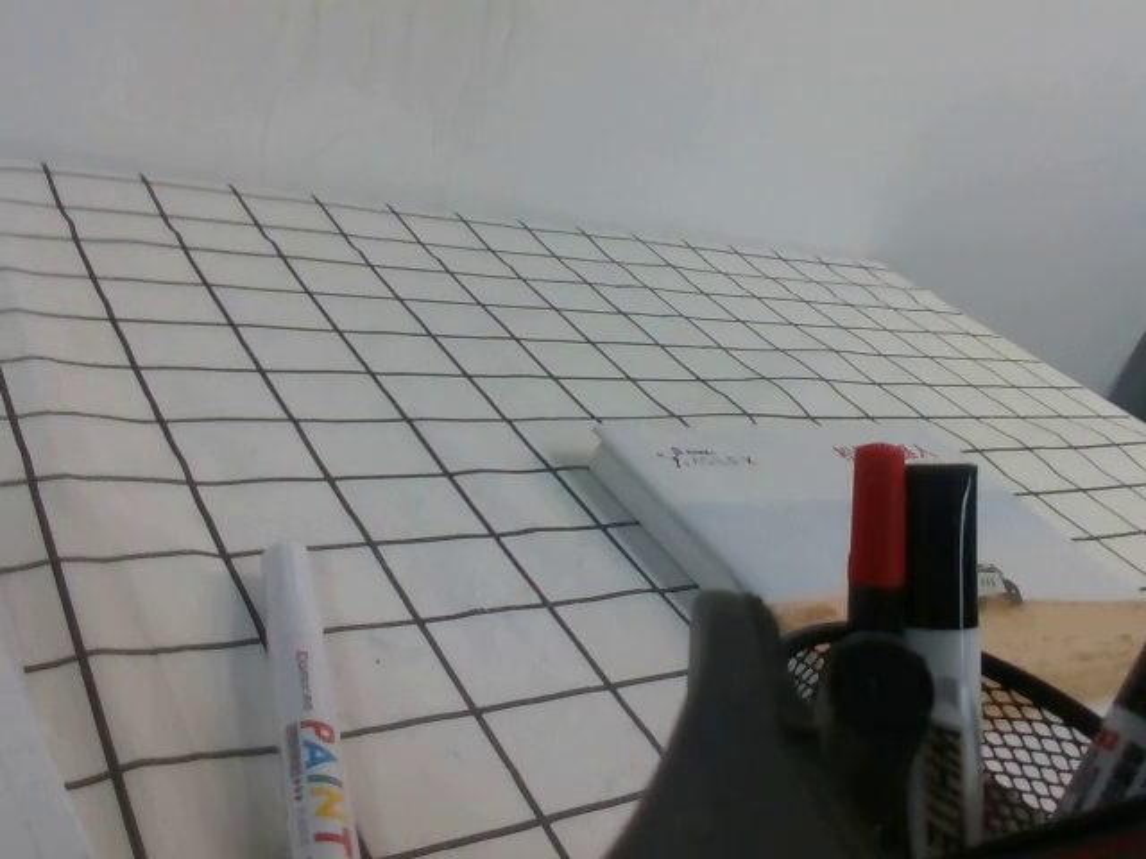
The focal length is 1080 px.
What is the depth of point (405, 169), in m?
0.666
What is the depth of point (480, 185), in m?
0.699
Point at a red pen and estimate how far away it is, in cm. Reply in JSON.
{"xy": [878, 562], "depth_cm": 19.2}
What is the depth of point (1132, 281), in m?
1.104
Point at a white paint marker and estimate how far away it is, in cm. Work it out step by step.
Position in the image: (319, 822)
Endpoints: (273, 705), (332, 698)
Span in the image = √((332 − 273)² + (705 − 698)²) = 59 px
True span ≈ 1.4 cm
Distance = focal length × true span ÷ span in the image = 1080 × 1.4 ÷ 59 = 25.6 cm
